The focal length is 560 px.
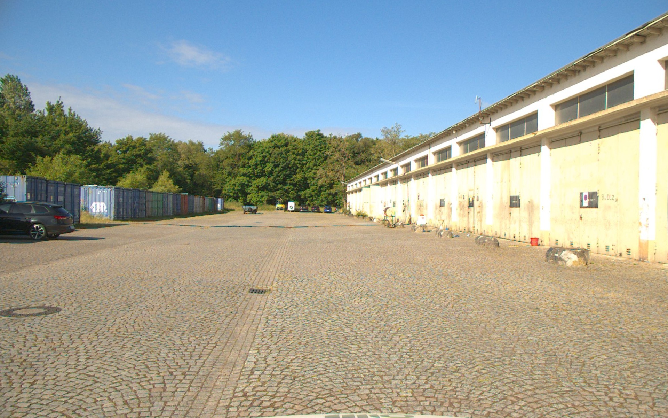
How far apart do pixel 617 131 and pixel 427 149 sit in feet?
76.0

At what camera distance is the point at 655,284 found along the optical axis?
1044 centimetres

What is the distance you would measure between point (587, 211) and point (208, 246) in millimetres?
12768

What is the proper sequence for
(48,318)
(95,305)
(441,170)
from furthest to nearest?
(441,170)
(95,305)
(48,318)

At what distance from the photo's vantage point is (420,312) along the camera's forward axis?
813 centimetres

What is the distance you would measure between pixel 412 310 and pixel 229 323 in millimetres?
2641

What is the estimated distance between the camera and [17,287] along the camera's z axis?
10323 millimetres

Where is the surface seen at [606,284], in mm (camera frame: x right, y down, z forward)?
(4970, 1387, 10445)

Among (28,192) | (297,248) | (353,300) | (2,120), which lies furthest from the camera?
(2,120)

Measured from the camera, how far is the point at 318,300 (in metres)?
9.31

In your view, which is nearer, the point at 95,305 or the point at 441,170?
the point at 95,305

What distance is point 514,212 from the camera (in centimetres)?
2354

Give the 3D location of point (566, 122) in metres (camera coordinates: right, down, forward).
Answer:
(7.84, -2.73, 19.40)

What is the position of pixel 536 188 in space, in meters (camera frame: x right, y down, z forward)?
(7.46, -0.62, 21.32)

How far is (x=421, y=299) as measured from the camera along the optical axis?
29.9 feet

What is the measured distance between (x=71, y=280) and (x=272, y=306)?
15.9 ft

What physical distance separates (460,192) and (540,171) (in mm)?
10504

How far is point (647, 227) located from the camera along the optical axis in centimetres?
1425

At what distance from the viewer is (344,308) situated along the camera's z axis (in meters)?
8.44

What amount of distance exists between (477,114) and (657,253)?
45.5ft

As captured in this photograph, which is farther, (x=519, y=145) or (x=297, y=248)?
(x=519, y=145)

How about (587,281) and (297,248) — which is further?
(297,248)

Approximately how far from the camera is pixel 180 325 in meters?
7.21
